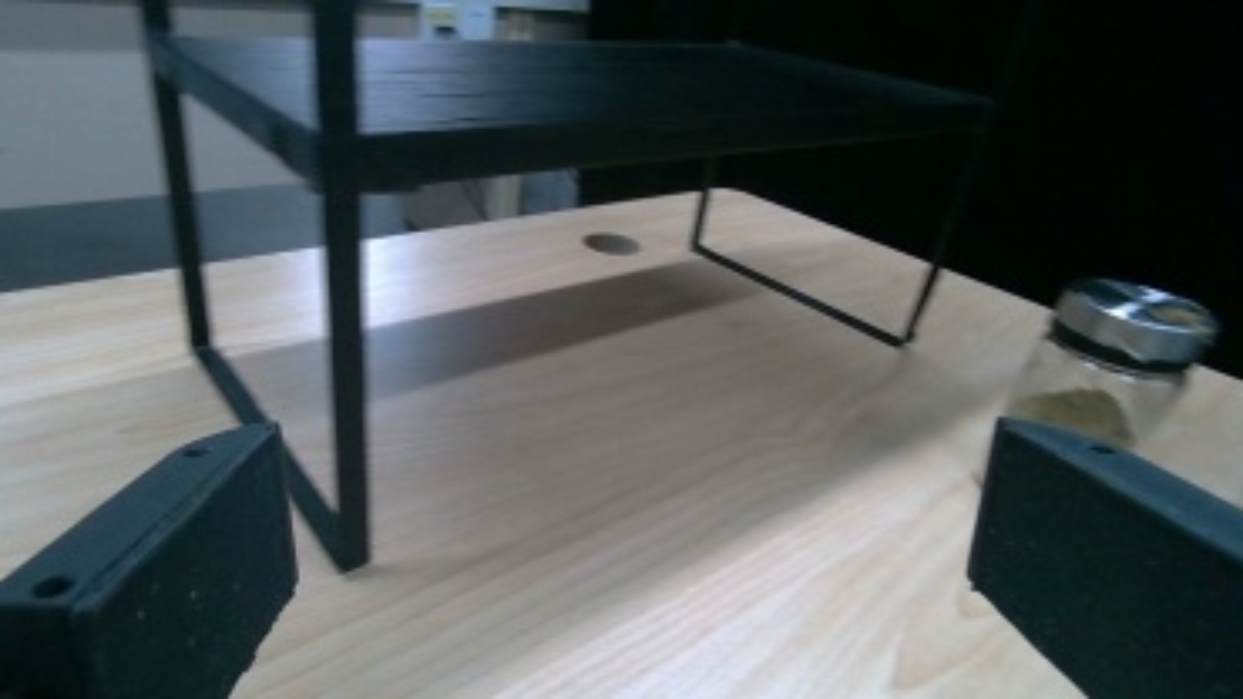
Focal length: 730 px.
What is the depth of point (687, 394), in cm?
50.8
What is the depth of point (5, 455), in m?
0.38
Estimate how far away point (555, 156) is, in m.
0.29
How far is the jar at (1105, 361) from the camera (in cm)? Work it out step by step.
Actual size: about 7.1 cm
Edges: (1049, 333), (1178, 397)
Apparent size = sqrt((1178 - 1049)^2 + (397 - 333)^2) = 144 px
Depth = focal length * actual size / apparent size = 730 * 7.1 / 144 = 36.0 cm
